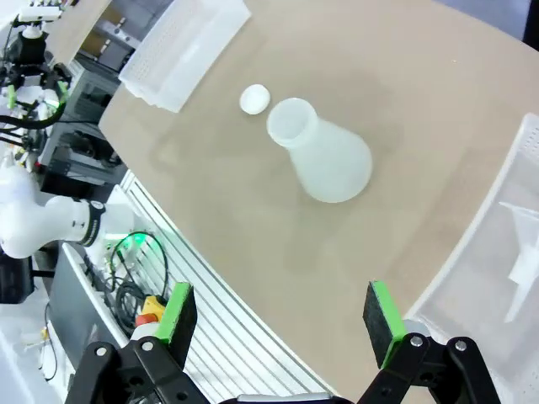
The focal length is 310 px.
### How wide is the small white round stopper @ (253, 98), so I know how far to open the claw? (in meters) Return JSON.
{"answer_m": 0.055}

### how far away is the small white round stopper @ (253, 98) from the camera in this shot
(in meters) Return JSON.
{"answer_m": 0.506}

